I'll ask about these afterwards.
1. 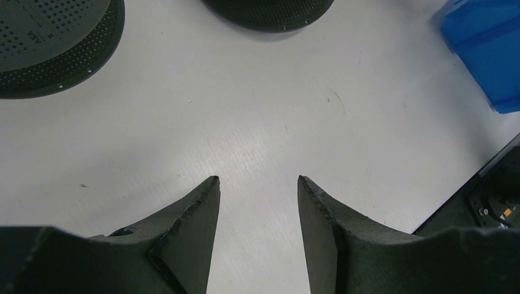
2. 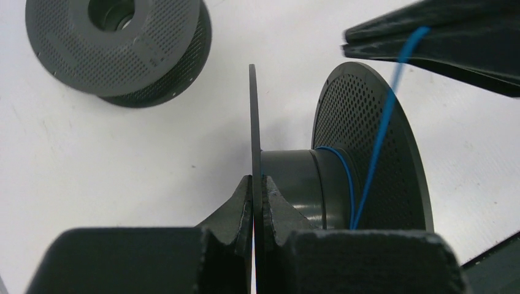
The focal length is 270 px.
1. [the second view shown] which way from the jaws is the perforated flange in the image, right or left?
right
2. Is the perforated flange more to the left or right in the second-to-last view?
left
